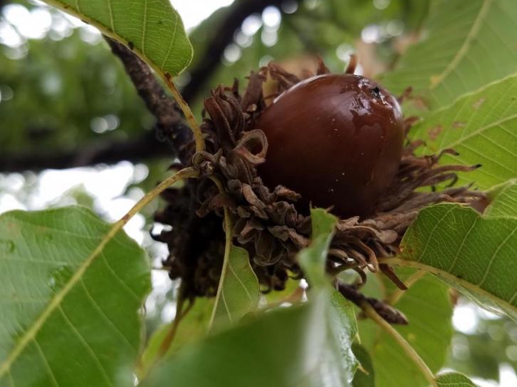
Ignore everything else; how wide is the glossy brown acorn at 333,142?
2.0 cm, roughly.

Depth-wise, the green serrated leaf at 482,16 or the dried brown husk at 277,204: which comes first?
The dried brown husk, by the look of it.

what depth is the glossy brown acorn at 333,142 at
Maybe 12.8 cm.

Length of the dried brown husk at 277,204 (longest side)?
About 4.4 cm, I think.

